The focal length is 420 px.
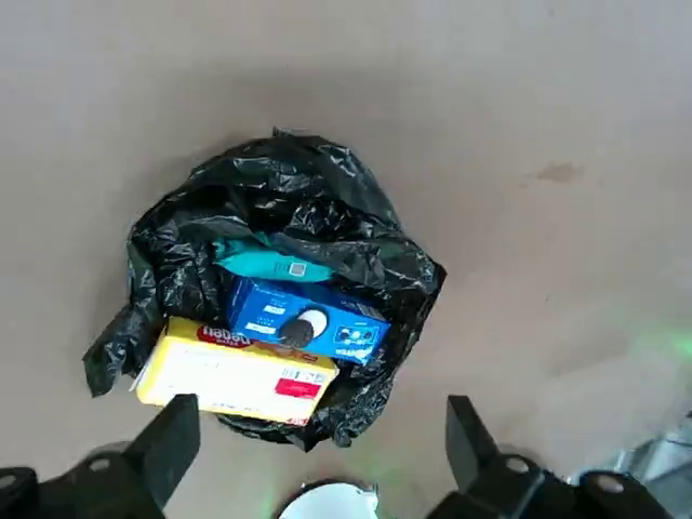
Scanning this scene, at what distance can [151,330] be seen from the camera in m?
0.433

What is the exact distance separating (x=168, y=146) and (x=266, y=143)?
0.312ft

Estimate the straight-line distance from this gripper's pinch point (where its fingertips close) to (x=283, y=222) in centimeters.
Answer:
22.2

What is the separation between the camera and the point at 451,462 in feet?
0.433

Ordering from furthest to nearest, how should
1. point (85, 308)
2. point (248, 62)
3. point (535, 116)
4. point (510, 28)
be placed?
1. point (535, 116)
2. point (510, 28)
3. point (85, 308)
4. point (248, 62)

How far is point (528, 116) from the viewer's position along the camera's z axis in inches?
19.73

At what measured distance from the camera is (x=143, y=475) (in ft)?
0.344

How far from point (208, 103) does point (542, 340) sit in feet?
2.010

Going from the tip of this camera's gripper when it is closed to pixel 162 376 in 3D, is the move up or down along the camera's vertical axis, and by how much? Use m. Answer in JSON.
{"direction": "down", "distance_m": 0.067}

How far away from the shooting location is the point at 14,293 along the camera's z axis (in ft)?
1.267

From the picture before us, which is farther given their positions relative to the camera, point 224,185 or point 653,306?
point 653,306

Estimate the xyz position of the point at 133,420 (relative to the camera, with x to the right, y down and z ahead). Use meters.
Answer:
(-0.252, 0.182, 0.490)

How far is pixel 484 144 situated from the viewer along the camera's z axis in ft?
1.630

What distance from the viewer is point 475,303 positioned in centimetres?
60.4

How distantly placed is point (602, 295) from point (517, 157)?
33.9 cm

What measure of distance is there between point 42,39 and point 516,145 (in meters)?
0.482

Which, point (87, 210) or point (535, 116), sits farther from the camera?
point (535, 116)

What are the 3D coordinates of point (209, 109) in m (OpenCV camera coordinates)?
(-0.126, -0.141, 0.378)

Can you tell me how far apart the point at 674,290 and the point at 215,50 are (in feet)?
2.832

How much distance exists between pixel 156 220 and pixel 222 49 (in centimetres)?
15.9

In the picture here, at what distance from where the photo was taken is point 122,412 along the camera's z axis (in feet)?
1.577

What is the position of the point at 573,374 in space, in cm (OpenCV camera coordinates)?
(41.7, 20.2, 77.1)

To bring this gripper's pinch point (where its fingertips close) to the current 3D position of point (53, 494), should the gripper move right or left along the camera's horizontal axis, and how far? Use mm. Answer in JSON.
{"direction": "left", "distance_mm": 58}

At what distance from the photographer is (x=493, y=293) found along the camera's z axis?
0.608 meters

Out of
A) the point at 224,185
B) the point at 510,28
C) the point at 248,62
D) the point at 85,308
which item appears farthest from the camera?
the point at 510,28

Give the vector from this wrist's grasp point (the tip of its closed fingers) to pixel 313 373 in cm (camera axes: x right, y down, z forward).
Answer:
(-3.3, 7.8, 34.4)

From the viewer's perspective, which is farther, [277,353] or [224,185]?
[277,353]
